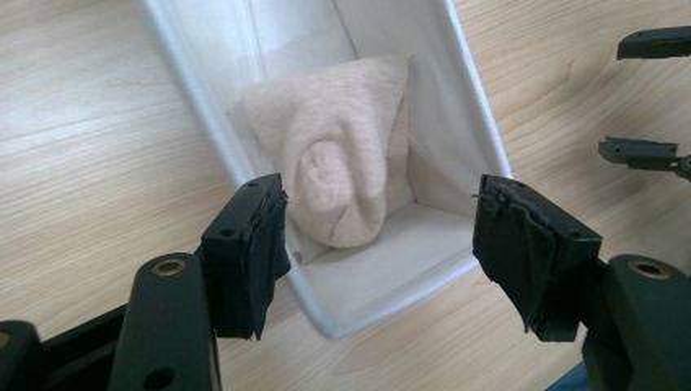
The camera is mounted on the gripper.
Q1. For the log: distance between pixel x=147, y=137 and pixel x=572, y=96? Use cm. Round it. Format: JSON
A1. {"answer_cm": 33}

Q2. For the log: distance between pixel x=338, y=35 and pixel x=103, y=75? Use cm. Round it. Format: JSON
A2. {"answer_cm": 14}

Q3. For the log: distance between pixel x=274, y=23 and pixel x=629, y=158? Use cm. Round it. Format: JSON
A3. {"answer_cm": 25}

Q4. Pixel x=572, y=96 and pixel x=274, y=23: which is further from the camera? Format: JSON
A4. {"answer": "pixel x=572, y=96"}

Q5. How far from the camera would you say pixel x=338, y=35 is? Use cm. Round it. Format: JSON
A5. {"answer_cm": 22}

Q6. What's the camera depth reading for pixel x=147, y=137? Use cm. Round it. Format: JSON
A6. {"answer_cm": 20}

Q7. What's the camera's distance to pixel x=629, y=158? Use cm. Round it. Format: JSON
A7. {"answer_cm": 23}

